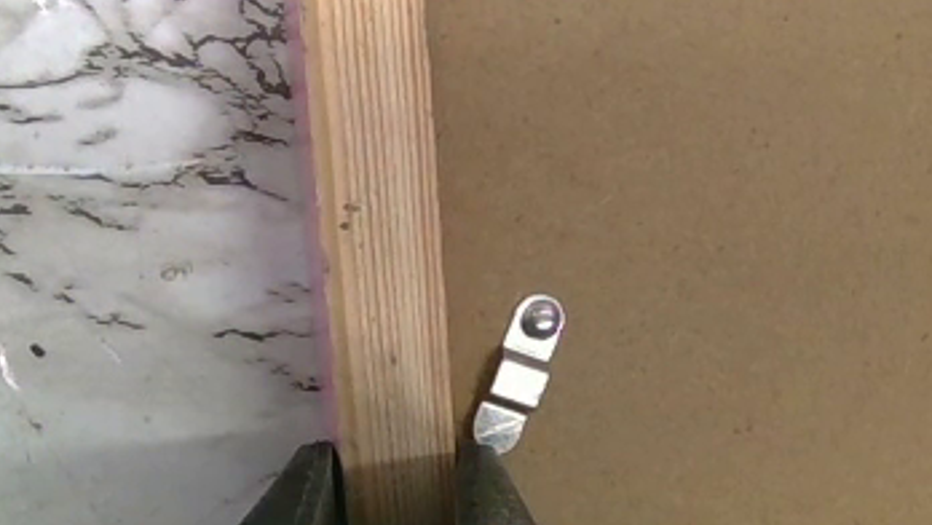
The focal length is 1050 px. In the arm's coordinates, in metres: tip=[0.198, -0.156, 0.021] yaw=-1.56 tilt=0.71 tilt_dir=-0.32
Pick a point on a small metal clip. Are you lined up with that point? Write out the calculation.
Small metal clip: pixel (536, 322)
Where the gripper would land, going straight down: (390, 455)
Offset right in the image ≈ 0.021 m
Offset up in the image ≈ 0.020 m
Image right, in the arm's axes = (cos(yaw), sin(yaw)) = (cos(-1.56), sin(-1.56)) = (0.011, -1.000)
Image up, in the arm's axes = (-sin(yaw), cos(yaw)) = (1.000, 0.011)
Move = offset right × image right + offset up × image up = 0.021 × (0.011, -1.000) + 0.020 × (1.000, 0.011) = (0.020, -0.021) m
Goal = tip + move = (0.198, -0.156) + (0.020, -0.021) = (0.218, -0.177) m
Length of the move = √(0.020² + (-0.021)²) = 0.029 m
Lined up (within 0.02 m)? 0.029 ≥ 0.02, so no
